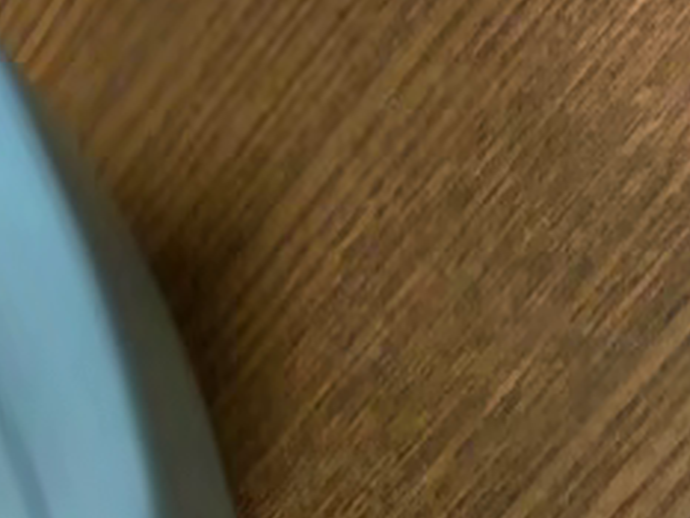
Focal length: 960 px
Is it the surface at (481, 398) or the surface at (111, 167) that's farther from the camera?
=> The surface at (111, 167).
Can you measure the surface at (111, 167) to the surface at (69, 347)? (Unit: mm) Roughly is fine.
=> 27 mm.
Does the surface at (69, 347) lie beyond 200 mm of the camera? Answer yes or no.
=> No.
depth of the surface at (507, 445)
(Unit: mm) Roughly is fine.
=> 107 mm.
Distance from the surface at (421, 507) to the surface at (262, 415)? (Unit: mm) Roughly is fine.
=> 23 mm.
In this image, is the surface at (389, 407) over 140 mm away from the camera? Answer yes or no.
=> No.
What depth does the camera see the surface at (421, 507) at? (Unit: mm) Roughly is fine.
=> 108 mm.
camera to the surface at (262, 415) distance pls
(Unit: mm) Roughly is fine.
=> 117 mm.
